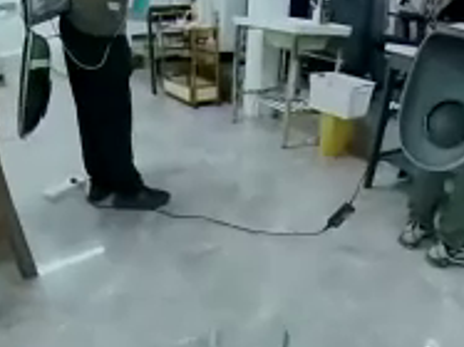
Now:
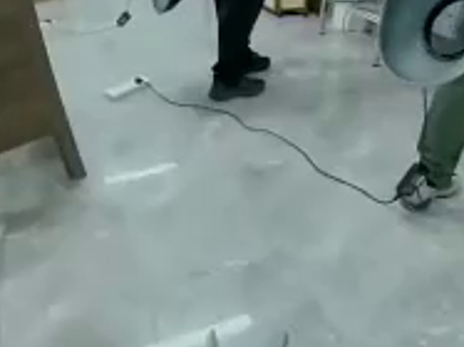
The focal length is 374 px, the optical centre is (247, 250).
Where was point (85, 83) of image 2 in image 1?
[25, 184]
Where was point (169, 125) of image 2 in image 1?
[107, 221]
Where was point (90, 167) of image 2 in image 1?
[40, 266]
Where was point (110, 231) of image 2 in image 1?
[68, 324]
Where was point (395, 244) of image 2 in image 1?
[318, 303]
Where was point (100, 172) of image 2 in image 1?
[50, 270]
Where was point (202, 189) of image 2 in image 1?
[146, 277]
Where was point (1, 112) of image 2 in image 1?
out of view
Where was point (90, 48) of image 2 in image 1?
[21, 145]
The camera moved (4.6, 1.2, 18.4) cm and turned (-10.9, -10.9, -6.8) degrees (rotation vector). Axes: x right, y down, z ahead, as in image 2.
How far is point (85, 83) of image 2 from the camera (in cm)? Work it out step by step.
Same point in image 1: (25, 184)
Lens distortion: too large to triangulate
Depth by eye ≈ 192.9 cm
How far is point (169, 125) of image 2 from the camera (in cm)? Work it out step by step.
Same point in image 1: (107, 221)
Lens distortion: too large to triangulate
Depth by eye ≈ 158.0 cm
